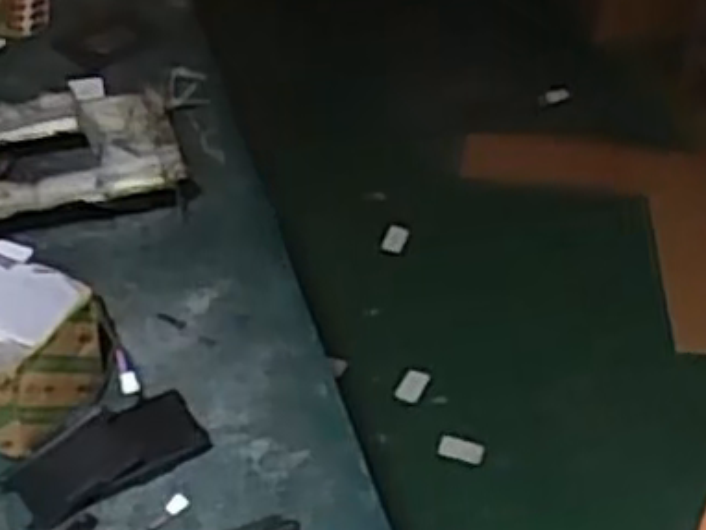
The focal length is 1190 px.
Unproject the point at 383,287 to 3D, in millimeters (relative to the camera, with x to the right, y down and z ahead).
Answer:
(54, 39, 2095)

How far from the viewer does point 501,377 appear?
6.602 ft

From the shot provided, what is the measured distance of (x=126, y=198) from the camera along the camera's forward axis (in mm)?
1082

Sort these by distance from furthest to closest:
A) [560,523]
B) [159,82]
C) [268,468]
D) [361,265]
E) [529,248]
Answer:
1. [529,248]
2. [361,265]
3. [560,523]
4. [159,82]
5. [268,468]

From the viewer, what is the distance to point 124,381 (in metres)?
0.884

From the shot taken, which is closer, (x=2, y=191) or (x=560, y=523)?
(x=2, y=191)

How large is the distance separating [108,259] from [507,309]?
4.086 ft

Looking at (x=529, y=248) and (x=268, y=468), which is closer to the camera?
(x=268, y=468)

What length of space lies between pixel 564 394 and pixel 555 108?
86.2 centimetres

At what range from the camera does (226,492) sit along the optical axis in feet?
2.943

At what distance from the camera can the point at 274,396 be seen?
969 millimetres

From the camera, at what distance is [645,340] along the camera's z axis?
6.964ft

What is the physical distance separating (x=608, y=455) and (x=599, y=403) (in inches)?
4.45

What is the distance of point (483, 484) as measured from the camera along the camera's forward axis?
6.012ft

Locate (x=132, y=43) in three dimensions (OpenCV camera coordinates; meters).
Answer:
(-0.244, -0.246, 1.326)

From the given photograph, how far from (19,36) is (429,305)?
0.984 m

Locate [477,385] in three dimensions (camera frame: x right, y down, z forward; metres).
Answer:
(0.211, 0.203, 1.995)

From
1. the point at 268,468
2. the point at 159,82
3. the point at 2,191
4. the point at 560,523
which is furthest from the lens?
the point at 560,523

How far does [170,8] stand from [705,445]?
1.153 m

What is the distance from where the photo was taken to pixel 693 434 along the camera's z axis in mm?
1969

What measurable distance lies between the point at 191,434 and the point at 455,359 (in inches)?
44.47

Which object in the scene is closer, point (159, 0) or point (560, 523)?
point (159, 0)

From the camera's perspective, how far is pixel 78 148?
115.6cm
